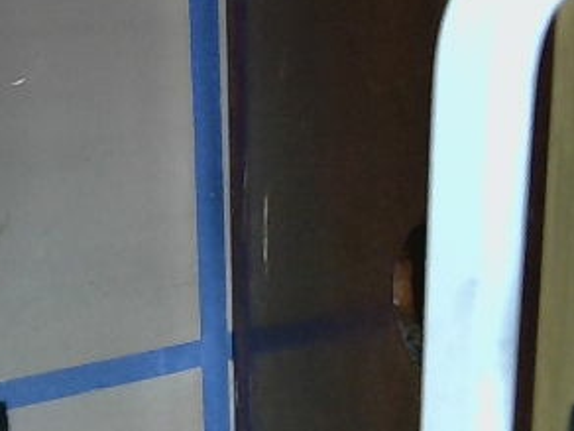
distance from camera to the white bent-bar handle near (484, 250) (centimeters): 13.3
estimated depth of the spot at pixel (270, 288) (centimeters): 27.8
true distance the white bent-bar handle near (484, 250) to the spot at pixel (238, 384) (centimeters): 19.1
the spot at pixel (221, 398) or the spot at pixel (415, 250) nearer camera: spot at pixel (415, 250)
the spot at pixel (238, 384) or the spot at pixel (46, 105) in front: spot at pixel (46, 105)
point-to-point distance the spot at pixel (126, 93)–the spot at pixel (551, 412) (centimeters): 16.0
farther target (the spot at pixel (126, 93), the spot at pixel (551, 412)): spot at pixel (126, 93)
